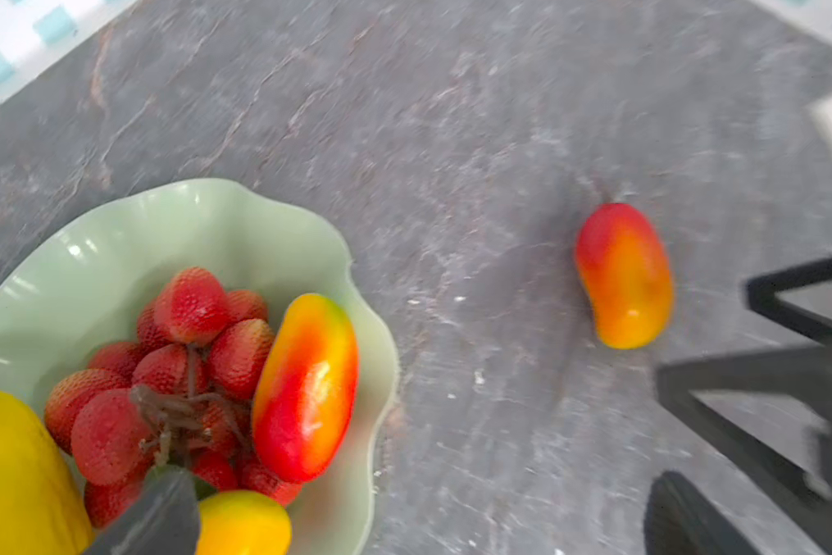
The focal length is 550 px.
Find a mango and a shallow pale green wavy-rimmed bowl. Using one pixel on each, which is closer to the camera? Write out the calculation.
Mango: pixel (305, 393), depth ≈ 24.9 cm
Shallow pale green wavy-rimmed bowl: pixel (70, 301), depth ≈ 31.2 cm
Depths: 24.9 < 31.2
Answer: mango
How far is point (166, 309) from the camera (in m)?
0.269
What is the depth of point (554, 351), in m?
0.341
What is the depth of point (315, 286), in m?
0.322
